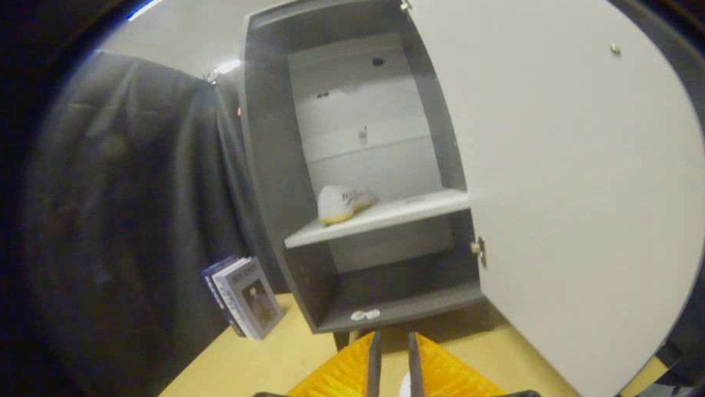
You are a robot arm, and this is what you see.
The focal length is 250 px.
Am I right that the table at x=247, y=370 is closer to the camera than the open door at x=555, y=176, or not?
nope
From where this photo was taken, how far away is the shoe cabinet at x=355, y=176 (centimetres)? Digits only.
68.0
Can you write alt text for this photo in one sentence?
A tilted wrist-camera view of an open grey cabinet on a light wooden surface, with books standing to its left and orange gripper fingers at the bottom.
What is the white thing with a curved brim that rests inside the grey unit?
It looks like a cap.
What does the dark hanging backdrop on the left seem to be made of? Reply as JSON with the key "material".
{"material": "fabric"}
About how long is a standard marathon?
About 42.2 kilometres
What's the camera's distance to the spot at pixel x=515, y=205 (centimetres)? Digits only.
26.0
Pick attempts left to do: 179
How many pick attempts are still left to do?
There are 179 pick attempts left to do.
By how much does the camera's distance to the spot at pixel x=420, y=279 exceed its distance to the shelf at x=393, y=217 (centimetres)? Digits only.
11.9
